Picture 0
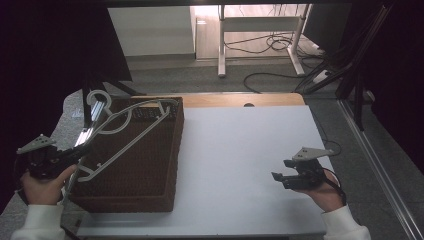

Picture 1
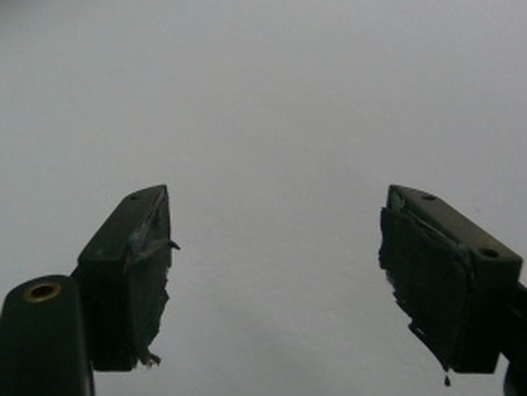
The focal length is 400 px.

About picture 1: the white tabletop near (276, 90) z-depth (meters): 0.247
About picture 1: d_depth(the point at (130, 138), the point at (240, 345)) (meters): 0.053
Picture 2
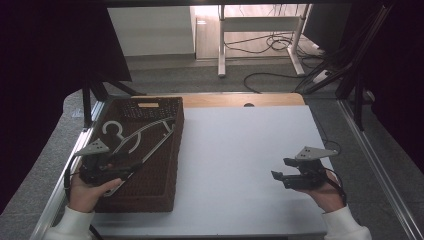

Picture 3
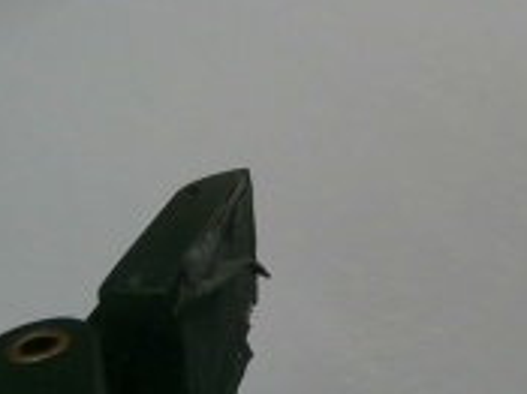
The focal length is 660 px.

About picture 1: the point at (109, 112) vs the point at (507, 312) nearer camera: point at (507, 312)
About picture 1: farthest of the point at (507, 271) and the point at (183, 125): point at (183, 125)
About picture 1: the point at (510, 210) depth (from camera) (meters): 0.210
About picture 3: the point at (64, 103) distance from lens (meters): 0.276
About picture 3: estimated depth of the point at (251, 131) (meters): 0.251
